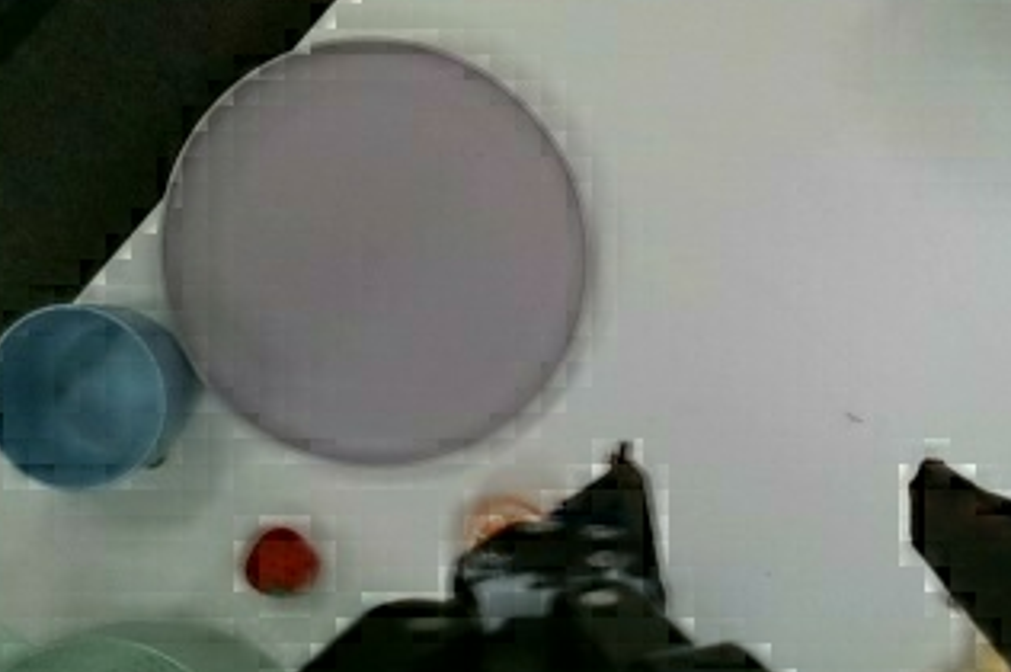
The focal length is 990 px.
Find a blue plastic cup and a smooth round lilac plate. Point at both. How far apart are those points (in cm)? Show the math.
Blue plastic cup: at (75, 395), depth ≈ 52.9 cm
Smooth round lilac plate: at (375, 251), depth ≈ 54.2 cm
Difference in the image plane ≈ 17.5 cm
Depth difference = 54.2 - 52.9 = 1.3 cm
Distance = sqrt(difference in the image plane^2 + depth difference^2) = sqrt(17.5^2 + 1.3^2) = 17.5 cm
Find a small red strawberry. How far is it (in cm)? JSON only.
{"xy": [283, 561], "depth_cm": 53.7}
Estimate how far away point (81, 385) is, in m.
0.530
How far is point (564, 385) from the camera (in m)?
0.547
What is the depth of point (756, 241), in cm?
55.3
